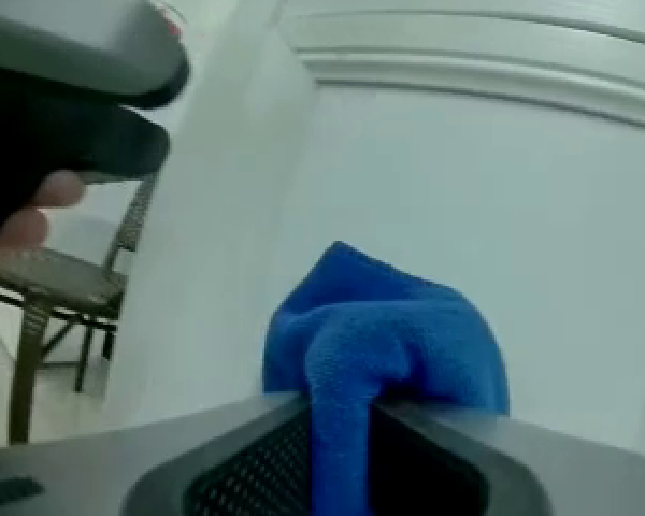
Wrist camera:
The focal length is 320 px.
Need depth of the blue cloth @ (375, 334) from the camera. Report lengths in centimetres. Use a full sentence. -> The estimated depth of the blue cloth @ (375, 334) from the camera is 10.1 cm.
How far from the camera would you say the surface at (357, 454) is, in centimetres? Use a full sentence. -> The distance from the camera to the surface at (357, 454) is 9.3 cm.
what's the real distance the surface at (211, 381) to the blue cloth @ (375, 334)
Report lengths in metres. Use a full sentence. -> Measured in 3D, the distance from the surface at (211, 381) to the blue cloth @ (375, 334) is 0.116 m.
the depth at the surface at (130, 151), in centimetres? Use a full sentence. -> The camera sees the surface at (130, 151) at a depth of 11.2 cm.
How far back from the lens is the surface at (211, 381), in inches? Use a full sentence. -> The range from the camera to the surface at (211, 381) is 6.8 in.
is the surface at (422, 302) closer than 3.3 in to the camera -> no
